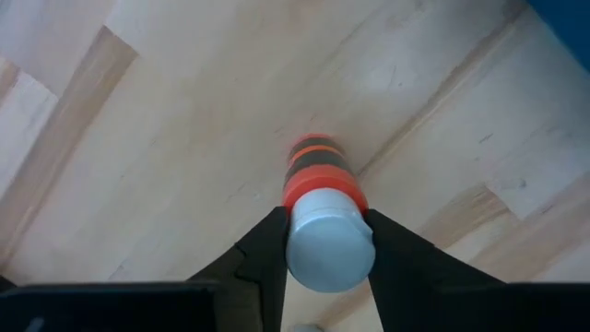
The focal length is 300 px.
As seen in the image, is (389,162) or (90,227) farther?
(90,227)

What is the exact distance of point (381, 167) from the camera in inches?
7.15

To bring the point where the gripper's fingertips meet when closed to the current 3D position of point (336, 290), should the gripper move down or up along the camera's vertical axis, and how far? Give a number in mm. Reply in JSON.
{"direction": "down", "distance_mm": 17}

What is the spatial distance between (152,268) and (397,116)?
19.6cm

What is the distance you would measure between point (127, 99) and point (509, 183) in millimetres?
235

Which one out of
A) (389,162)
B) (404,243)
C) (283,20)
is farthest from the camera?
(389,162)

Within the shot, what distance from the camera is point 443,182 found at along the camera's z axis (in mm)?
183

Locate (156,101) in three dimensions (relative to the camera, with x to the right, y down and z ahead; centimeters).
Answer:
(-8.3, -3.9, 17.4)

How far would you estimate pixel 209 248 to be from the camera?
0.674 feet

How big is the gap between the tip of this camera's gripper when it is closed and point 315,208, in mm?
21

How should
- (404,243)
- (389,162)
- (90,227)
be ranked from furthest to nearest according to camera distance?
1. (90,227)
2. (389,162)
3. (404,243)

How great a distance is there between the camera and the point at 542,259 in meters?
0.197

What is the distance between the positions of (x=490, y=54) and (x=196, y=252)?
216mm

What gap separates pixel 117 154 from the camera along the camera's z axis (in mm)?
186

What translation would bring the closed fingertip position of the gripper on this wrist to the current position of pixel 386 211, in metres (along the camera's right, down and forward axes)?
(0.047, 0.009, 0.082)

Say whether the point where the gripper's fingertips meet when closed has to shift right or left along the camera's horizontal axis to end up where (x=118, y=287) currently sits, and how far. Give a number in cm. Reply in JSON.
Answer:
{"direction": "left", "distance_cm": 3.2}

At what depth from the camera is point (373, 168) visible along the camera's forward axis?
7.17 inches

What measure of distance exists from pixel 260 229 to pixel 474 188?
15.4 centimetres

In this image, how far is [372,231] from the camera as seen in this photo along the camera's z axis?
8.8 centimetres

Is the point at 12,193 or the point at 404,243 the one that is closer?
the point at 404,243

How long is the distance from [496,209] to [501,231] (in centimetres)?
1.7

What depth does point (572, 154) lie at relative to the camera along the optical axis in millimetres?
174

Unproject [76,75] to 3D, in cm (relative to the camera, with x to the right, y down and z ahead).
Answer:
(-12.8, -5.4, 17.1)

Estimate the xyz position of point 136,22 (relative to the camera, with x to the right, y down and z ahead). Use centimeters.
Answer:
(-8.7, -7.9, 16.1)

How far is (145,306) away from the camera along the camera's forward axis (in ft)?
0.118

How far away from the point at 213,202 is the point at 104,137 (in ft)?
0.253
